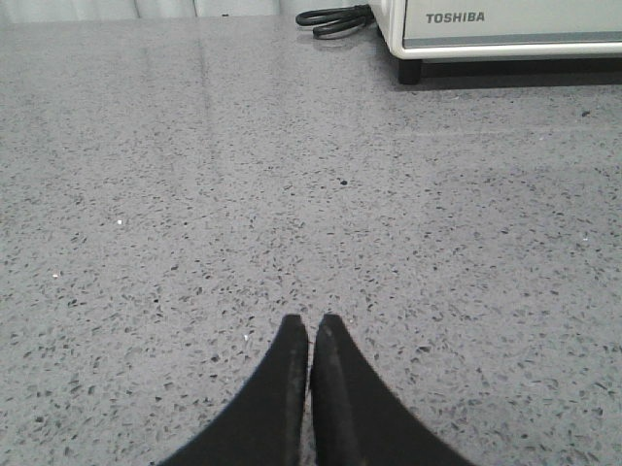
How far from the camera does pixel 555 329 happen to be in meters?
0.17

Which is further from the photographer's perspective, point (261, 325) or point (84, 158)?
point (84, 158)

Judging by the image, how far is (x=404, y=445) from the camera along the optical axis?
6.5 cm

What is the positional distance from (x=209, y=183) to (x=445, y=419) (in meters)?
0.17

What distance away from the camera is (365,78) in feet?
1.30

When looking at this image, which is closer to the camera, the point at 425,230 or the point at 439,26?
the point at 425,230

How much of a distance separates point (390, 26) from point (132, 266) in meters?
0.25

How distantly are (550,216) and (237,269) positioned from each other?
0.15 metres

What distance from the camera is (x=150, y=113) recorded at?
1.159ft

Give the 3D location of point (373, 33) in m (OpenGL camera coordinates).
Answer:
(0.066, 0.191, -0.510)

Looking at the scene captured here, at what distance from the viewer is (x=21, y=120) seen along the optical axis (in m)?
0.35

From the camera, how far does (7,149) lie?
1.022ft

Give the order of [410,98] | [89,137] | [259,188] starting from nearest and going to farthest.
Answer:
1. [259,188]
2. [89,137]
3. [410,98]

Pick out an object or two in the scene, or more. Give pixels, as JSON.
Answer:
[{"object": "black power cord", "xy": [335, 19]}]

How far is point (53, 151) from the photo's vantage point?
0.31 m

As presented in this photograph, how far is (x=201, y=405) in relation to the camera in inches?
6.03

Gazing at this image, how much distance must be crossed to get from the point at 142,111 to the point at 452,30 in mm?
232

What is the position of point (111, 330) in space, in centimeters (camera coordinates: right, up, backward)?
(-7.5, -4.4, -18.0)
